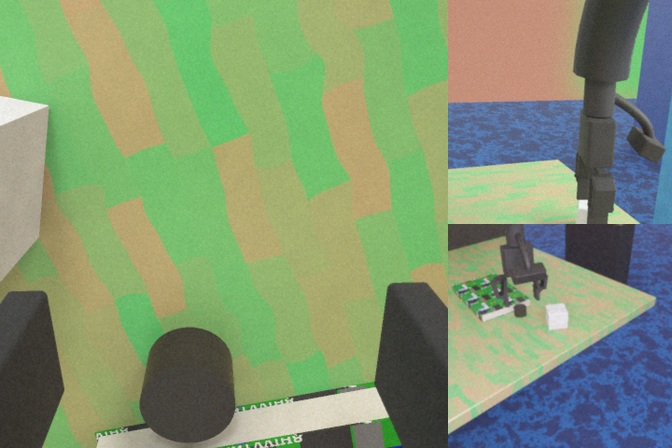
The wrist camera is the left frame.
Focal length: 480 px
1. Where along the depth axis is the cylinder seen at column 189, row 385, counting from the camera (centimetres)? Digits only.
16.6
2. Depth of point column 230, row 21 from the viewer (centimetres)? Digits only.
14.7
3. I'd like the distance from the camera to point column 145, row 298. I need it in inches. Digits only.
7.1
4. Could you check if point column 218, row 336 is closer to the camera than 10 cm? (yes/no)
no
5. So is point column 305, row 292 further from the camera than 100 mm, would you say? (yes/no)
yes
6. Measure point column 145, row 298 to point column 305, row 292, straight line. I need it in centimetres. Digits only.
6.0
